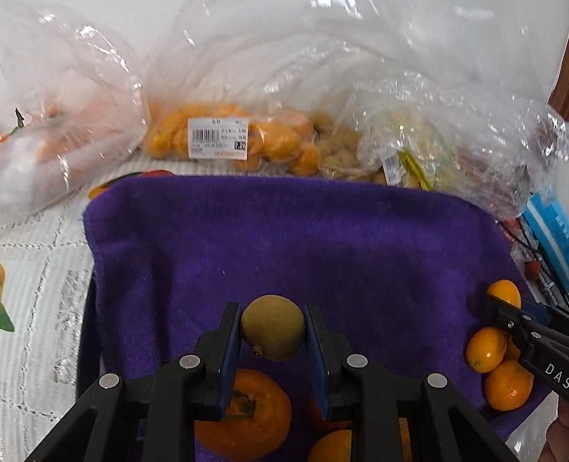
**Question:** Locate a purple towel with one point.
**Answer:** x=298, y=245

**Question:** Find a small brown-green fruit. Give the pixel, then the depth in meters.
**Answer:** x=273, y=327, 0.099 metres

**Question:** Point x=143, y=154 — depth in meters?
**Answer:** About 0.229 metres

